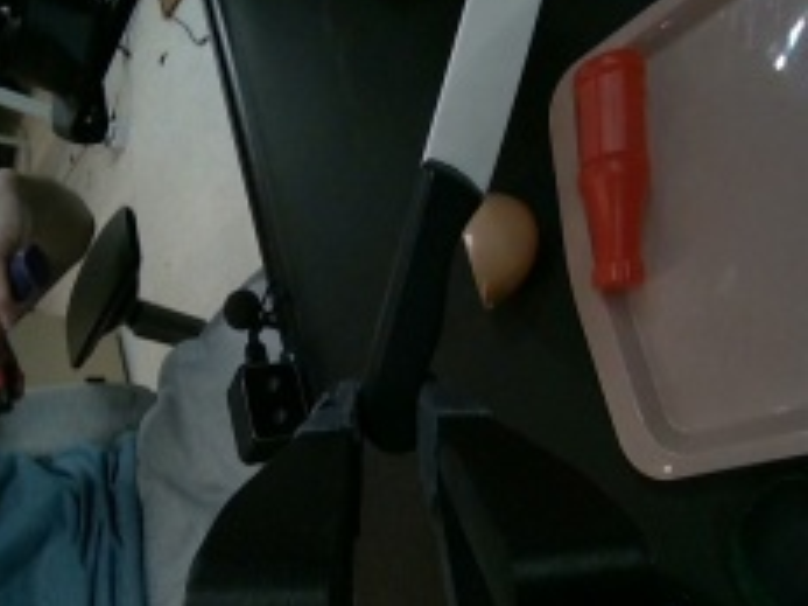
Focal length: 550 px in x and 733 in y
In the frame, is the handle at x=407, y=331 to the right or to the left of the pink tray at x=704, y=366? left
So in this shot, is the knife at x=487, y=64 right or left of the pink tray at x=704, y=366? left
So to get the pink tray at x=704, y=366 to the knife at x=487, y=64, are we moving it closer to the camera or farther from the camera? closer
